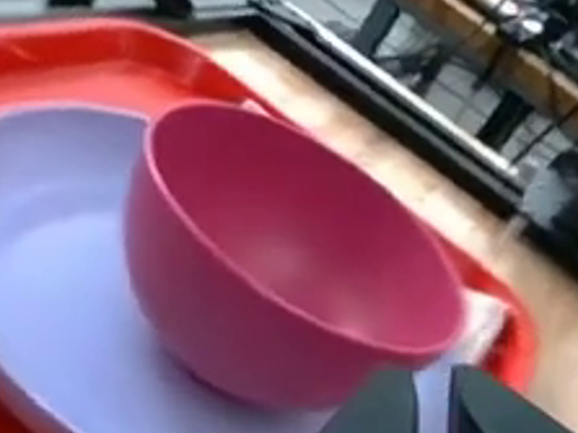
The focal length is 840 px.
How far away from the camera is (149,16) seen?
0.66 meters

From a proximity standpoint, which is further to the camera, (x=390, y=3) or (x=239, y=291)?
(x=390, y=3)

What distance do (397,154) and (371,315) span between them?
1.255 ft

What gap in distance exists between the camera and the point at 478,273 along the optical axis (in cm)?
57.6

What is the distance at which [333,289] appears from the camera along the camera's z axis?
40.2 cm

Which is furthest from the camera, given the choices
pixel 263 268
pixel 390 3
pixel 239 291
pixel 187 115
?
pixel 390 3

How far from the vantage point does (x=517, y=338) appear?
20.36 inches

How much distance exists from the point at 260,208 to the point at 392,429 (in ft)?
1.07

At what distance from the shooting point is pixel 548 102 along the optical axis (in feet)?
5.57

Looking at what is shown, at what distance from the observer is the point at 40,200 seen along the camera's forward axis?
39.5cm

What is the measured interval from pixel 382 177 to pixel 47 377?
0.42 metres

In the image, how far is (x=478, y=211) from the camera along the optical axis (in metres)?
0.74

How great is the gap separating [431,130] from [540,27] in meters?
1.10

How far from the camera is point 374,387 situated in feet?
0.31

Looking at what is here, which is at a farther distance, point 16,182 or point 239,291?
point 16,182

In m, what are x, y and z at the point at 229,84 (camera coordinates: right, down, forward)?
(-0.041, -0.094, 0.615)

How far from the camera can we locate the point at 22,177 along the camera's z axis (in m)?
0.39

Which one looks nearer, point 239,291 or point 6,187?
point 239,291

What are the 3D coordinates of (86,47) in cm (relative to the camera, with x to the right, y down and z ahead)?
(-12.7, -10.6, 55.6)

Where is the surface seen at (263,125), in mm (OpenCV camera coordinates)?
(-11, -42, 400)

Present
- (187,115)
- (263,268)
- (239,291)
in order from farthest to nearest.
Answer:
(263,268) > (187,115) > (239,291)

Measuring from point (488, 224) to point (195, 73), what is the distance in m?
0.29

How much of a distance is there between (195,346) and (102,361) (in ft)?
0.16
